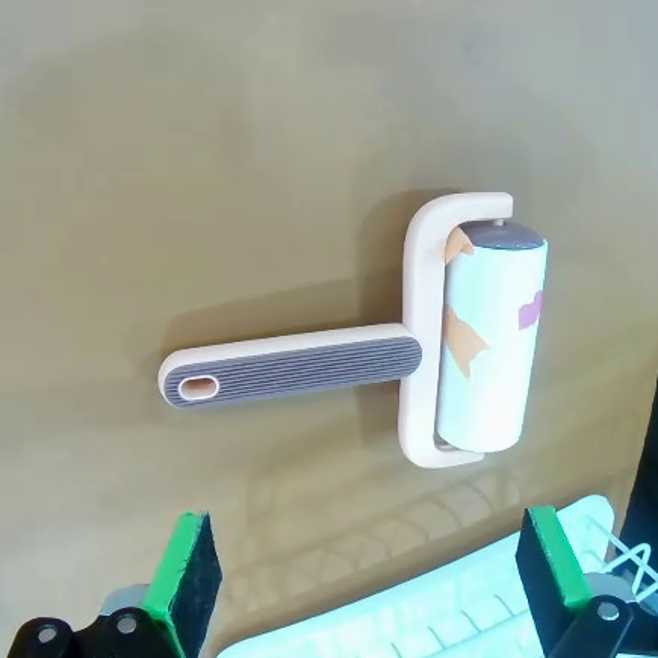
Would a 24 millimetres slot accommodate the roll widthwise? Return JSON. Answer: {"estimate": false}
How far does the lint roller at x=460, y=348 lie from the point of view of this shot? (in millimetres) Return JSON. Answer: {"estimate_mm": 237}
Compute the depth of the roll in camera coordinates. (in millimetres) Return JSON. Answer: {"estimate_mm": 213}
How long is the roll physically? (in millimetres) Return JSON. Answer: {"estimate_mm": 107}
